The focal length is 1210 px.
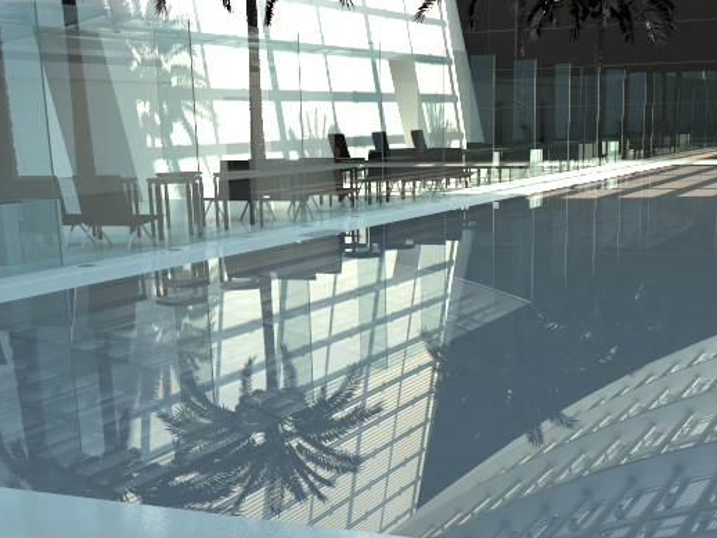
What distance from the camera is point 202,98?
51.9 ft

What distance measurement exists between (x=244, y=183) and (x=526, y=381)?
33.6 feet

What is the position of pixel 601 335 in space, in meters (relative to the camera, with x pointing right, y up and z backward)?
(1.69, -0.46, -8.45)

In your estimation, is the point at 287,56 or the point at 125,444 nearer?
the point at 125,444

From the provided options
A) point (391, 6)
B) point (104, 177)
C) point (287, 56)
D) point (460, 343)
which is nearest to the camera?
point (460, 343)

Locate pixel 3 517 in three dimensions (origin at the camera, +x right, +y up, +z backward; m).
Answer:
(-1.38, -0.96, -4.63)

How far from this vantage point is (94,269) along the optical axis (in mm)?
13165

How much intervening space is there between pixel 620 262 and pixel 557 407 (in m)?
6.74

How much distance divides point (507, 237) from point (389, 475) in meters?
11.0

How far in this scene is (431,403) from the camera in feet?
21.3

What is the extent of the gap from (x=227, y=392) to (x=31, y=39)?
282 inches

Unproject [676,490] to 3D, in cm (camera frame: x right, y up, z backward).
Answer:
(129, -88, -480)

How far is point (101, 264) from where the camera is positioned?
1342 cm

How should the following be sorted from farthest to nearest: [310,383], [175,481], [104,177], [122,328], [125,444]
[104,177] → [122,328] → [310,383] → [125,444] → [175,481]

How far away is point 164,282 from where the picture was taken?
12069 mm

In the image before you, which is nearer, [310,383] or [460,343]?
[310,383]

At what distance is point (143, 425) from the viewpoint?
20.3 feet

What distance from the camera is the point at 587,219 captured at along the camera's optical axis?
60.3 feet

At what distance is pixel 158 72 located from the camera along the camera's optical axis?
49.1 feet

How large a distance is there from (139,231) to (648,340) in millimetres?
7882

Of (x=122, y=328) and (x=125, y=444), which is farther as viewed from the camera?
(x=122, y=328)

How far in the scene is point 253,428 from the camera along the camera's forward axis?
605cm

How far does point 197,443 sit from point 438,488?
1.40 meters
